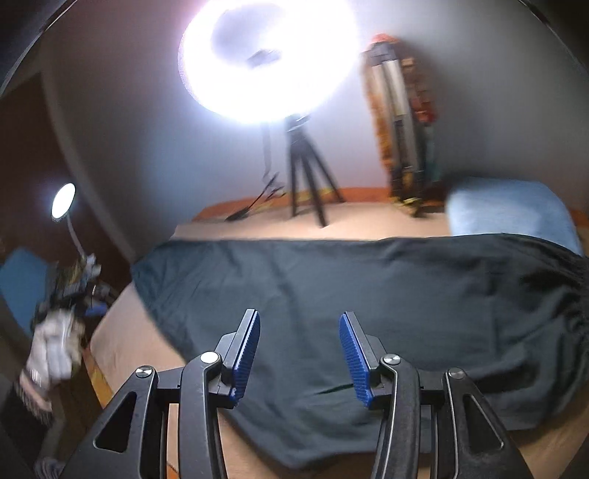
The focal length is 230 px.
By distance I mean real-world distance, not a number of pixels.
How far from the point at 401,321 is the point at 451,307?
62 millimetres

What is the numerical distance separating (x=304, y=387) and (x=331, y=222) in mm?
287

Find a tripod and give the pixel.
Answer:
(306, 169)

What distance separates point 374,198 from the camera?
42.3cm

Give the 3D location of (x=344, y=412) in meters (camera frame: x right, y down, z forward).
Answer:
(0.041, 0.133, 0.156)

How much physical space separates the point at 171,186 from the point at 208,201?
186 millimetres

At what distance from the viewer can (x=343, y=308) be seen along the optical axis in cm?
24.8

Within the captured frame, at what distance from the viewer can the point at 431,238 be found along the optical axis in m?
0.26

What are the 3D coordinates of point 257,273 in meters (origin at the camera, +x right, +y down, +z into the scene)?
(-0.059, 0.028, 0.343)

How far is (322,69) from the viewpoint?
1.012 ft

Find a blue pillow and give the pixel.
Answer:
(511, 210)

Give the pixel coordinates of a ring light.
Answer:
[268, 55]

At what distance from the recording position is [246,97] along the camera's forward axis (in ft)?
1.10

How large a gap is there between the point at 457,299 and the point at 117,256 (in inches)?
80.76

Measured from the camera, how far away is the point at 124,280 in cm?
136.8

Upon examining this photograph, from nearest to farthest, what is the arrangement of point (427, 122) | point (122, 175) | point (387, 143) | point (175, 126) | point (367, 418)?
point (367, 418) → point (427, 122) → point (387, 143) → point (175, 126) → point (122, 175)

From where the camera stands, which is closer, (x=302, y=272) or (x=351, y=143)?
(x=302, y=272)

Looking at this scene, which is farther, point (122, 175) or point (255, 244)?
point (122, 175)

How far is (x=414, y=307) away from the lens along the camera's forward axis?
0.22 metres

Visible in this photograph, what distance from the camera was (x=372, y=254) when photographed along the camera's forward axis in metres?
0.30
